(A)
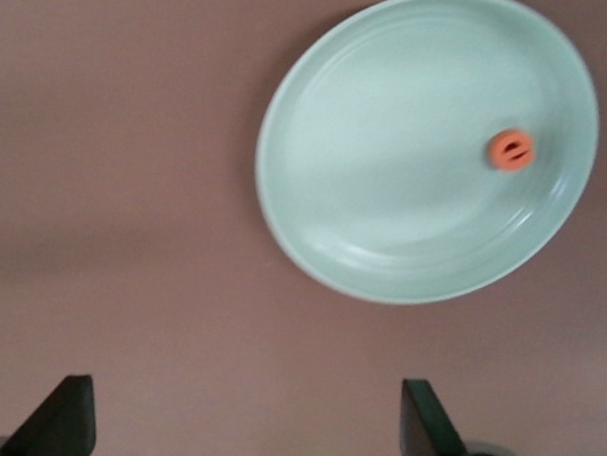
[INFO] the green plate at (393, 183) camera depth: 33.6 cm
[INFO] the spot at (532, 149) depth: 32.2 cm
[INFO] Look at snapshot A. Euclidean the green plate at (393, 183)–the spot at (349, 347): 14.3 cm
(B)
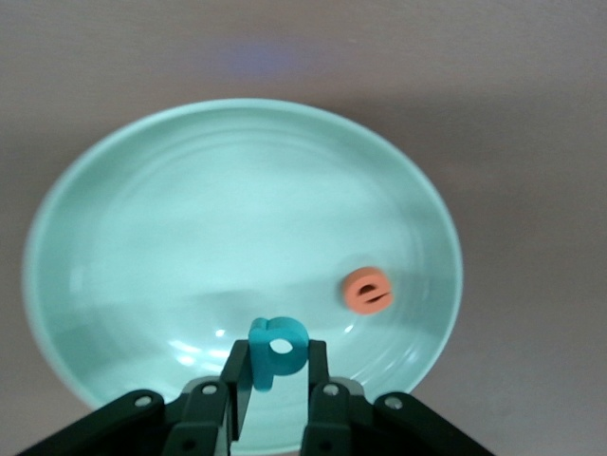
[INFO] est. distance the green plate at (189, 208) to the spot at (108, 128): 4.7 cm
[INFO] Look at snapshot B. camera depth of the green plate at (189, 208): 16.9 cm
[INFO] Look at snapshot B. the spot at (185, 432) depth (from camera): 9.2 cm
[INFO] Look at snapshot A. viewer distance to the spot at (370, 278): 36.0 cm
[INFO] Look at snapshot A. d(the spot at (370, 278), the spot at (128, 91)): 19.4 cm
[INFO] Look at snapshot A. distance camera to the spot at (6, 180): 32.5 cm
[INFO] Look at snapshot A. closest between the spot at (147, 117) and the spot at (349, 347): The spot at (147, 117)
